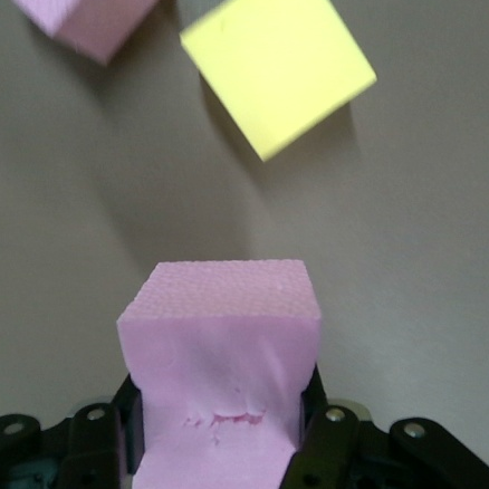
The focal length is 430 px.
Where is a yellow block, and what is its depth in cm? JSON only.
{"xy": [276, 51], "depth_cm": 18.1}
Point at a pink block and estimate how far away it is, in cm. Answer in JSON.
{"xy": [219, 336], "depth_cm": 12.1}
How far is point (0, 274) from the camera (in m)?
0.26
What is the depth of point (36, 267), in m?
0.26
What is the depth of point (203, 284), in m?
0.14
